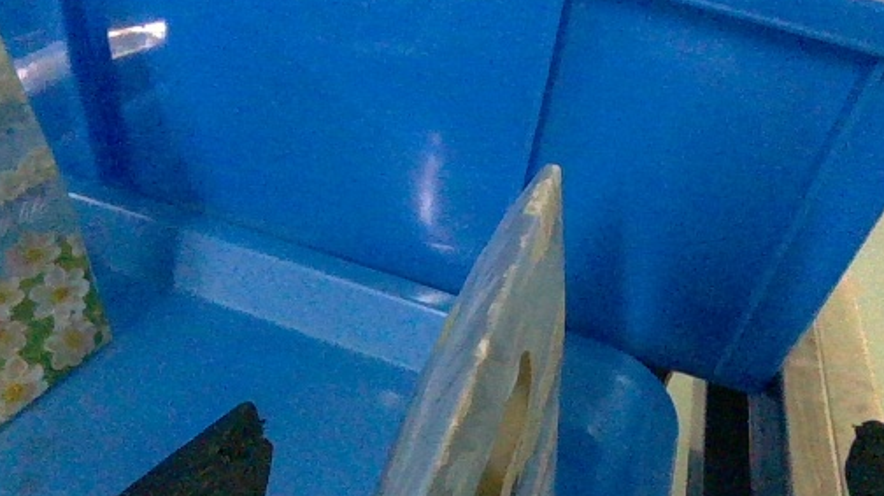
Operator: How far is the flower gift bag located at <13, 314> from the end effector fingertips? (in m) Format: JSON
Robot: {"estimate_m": 0.227}
